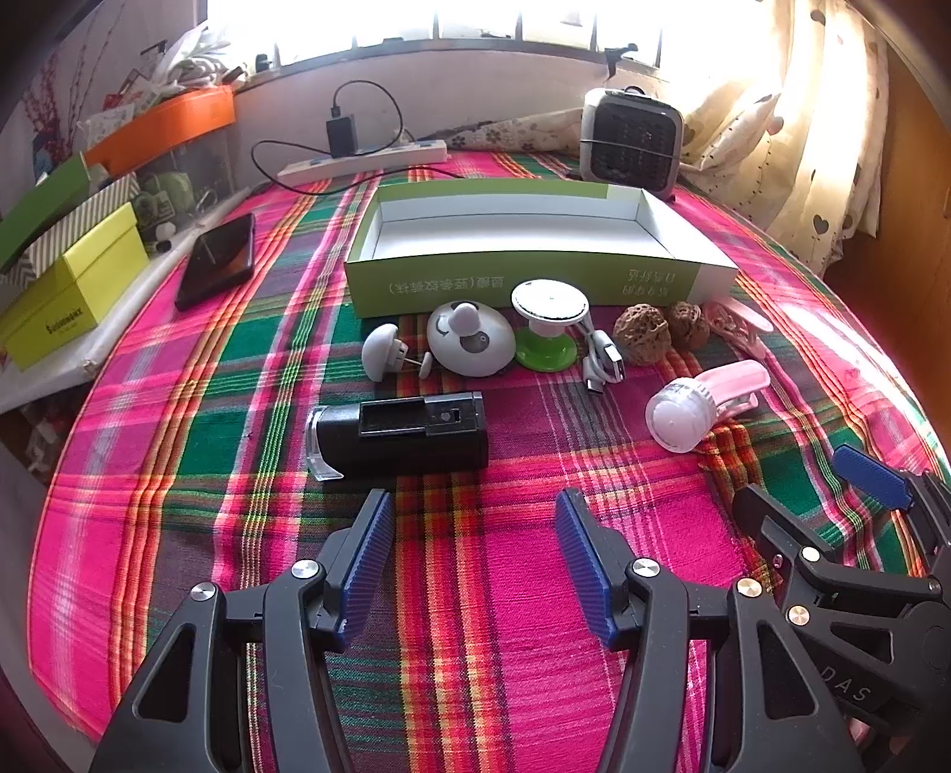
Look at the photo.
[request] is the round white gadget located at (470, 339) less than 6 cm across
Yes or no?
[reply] Yes.
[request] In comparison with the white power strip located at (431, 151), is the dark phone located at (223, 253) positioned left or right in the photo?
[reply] left
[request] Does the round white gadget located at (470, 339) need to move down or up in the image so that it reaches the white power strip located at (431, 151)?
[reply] up
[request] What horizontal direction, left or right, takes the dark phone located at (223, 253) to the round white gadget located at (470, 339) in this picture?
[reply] right
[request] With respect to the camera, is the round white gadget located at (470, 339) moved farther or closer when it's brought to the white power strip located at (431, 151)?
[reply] farther
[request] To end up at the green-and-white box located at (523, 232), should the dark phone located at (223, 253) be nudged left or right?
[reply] right
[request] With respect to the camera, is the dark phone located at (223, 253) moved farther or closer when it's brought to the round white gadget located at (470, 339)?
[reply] closer
